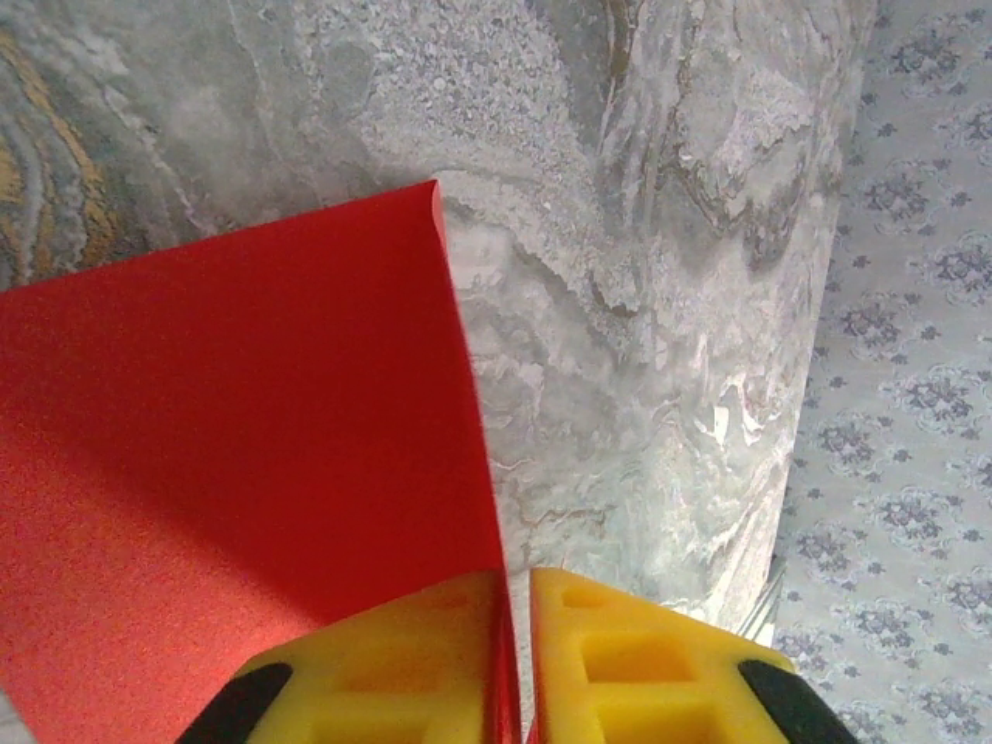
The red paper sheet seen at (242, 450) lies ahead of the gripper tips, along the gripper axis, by 1.8 cm.
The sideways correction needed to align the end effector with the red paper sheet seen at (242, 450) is 4.6 cm to the left.
